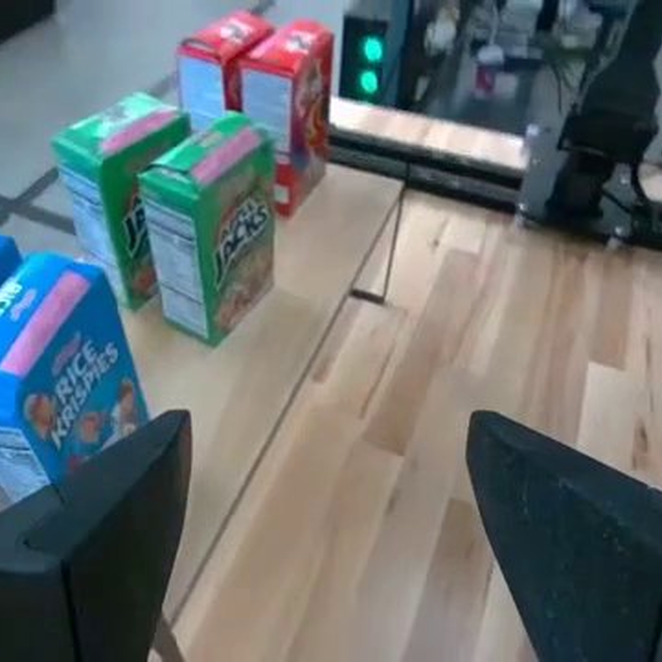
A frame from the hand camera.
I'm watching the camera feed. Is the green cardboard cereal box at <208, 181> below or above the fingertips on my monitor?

above

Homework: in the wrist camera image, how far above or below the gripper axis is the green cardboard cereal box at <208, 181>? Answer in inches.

1.0 inches up

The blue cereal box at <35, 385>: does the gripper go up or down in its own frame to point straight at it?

down

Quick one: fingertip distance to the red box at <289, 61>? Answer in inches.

approximately 13.8 inches

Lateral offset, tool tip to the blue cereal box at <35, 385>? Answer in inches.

4.1 inches to the left

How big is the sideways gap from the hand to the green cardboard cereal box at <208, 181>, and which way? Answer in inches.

1.9 inches to the left

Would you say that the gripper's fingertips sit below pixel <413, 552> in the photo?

no

